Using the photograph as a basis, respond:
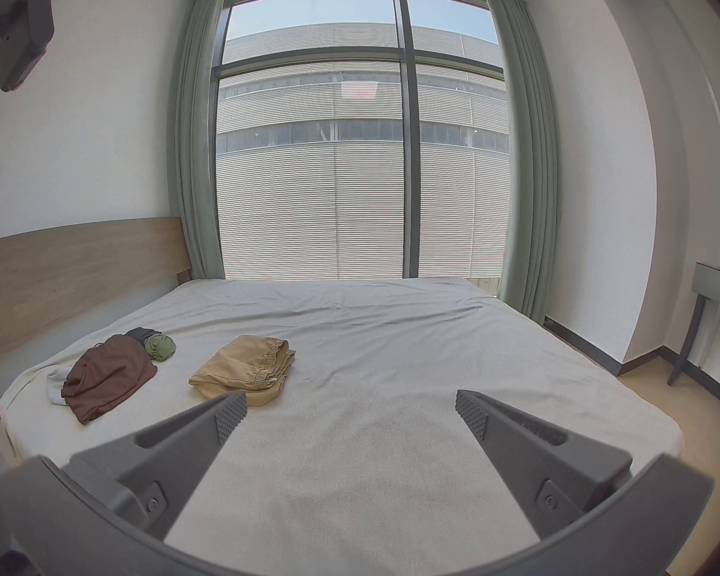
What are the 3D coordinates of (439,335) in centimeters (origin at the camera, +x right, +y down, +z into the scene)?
(27.5, 16.4, 75.5)

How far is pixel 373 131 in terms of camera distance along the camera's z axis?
136.7 cm

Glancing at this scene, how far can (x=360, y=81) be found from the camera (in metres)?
1.247

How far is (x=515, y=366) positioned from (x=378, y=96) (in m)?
1.764

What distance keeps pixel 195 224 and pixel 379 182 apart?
4.327ft

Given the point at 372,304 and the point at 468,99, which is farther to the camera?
the point at 468,99

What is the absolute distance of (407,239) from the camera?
151.6 cm

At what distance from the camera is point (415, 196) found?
137.3 cm

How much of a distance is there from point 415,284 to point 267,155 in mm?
1336

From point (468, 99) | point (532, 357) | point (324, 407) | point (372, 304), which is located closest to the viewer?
point (324, 407)

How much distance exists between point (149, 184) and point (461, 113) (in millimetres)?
2189

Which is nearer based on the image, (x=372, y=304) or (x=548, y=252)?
(x=372, y=304)

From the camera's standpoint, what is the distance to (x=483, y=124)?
1279mm

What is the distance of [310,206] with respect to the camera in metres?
1.479

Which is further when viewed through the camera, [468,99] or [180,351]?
[468,99]

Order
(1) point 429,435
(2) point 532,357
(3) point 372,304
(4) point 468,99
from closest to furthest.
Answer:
1. (1) point 429,435
2. (2) point 532,357
3. (3) point 372,304
4. (4) point 468,99

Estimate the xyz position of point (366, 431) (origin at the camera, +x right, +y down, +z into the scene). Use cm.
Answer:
(1.5, 27.7, 39.6)

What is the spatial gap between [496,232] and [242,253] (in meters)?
1.858

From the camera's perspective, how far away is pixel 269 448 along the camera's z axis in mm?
349

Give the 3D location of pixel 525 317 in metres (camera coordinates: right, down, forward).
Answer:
(0.732, 0.133, 0.870)

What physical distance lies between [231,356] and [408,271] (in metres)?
1.218

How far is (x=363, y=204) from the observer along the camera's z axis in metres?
1.501

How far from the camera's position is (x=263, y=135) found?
4.343ft
